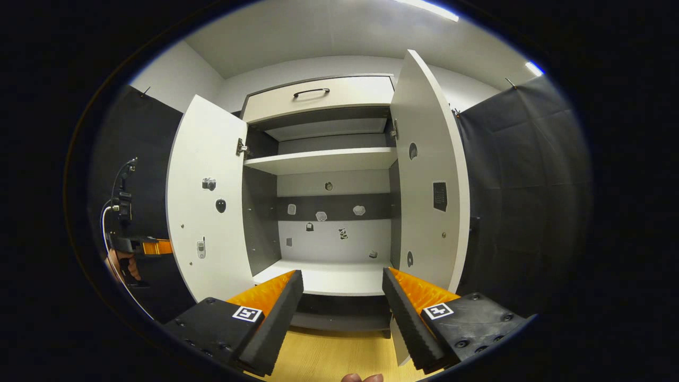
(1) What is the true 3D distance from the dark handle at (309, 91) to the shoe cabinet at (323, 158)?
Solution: 242 mm
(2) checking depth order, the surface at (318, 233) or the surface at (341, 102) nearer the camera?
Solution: the surface at (341, 102)
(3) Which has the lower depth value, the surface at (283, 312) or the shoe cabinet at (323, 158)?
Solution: the surface at (283, 312)
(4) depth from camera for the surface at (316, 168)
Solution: 549 mm
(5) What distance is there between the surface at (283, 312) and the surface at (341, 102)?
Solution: 465 mm
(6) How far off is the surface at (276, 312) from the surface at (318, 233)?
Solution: 572 mm
